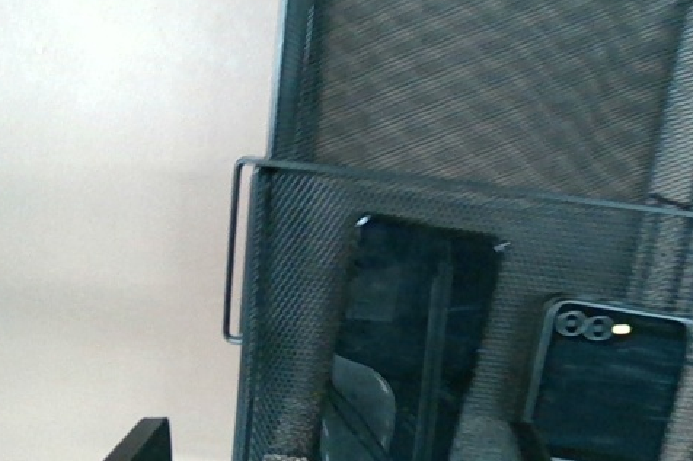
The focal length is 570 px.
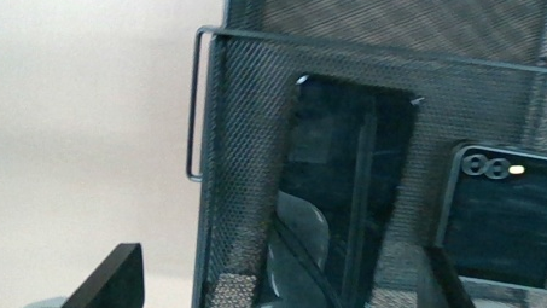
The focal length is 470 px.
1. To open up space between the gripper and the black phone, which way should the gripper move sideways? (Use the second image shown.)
Left
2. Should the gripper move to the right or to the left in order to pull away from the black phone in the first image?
Left
